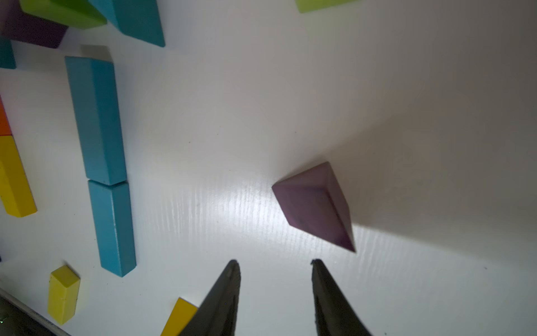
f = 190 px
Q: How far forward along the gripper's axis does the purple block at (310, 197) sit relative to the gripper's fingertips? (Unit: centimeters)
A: Roughly 2.0 cm ahead of the tips.
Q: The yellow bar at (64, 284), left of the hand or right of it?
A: From what I can see, left.
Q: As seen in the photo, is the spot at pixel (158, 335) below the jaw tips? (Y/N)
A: Y.
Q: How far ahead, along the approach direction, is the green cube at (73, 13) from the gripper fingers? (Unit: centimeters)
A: Approximately 8.4 cm.
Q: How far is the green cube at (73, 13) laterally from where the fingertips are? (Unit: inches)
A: About 5.1 in left, I think.
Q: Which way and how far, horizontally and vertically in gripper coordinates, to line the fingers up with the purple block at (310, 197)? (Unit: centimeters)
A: The sideways and vertical offset from the gripper's axis to the purple block at (310, 197) is 2.0 cm right and 2.8 cm up.
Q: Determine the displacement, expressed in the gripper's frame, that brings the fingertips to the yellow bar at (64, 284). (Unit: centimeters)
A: The hand-frame displacement from the fingertips to the yellow bar at (64, 284) is 25.3 cm left, 13.4 cm down and 7.9 cm forward.
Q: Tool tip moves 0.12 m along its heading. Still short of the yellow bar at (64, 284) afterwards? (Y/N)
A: N.
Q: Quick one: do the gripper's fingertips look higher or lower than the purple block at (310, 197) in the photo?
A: In the photo, the gripper's fingertips appear lower than the purple block at (310, 197).
